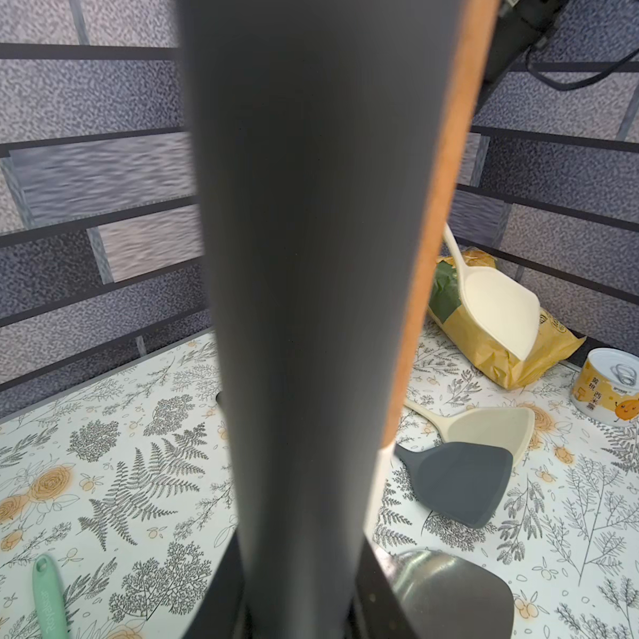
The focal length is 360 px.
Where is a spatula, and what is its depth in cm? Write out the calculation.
Position in the image: (458, 473)
Opposite edges: (444, 515), (455, 442)
Apparent span = sqrt((455 - 444)^2 + (515 - 442)^2) = 74 px
Physical span: about 7.6 cm
Depth = focal length * physical span / apparent span = 360 * 7.6 / 74 = 37.0 cm
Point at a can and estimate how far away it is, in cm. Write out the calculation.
Position in the image: (618, 382)
Opposite edges: (599, 421), (632, 354)
Apparent span = sqrt((632 - 599)^2 + (421 - 354)^2) = 75 px
Physical span: about 9.1 cm
Depth = focal length * physical span / apparent span = 360 * 9.1 / 75 = 43.7 cm
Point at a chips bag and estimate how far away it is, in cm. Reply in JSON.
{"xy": [505, 369], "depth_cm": 51.0}
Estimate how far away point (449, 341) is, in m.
0.605
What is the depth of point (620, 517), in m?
0.367
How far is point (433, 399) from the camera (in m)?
0.500
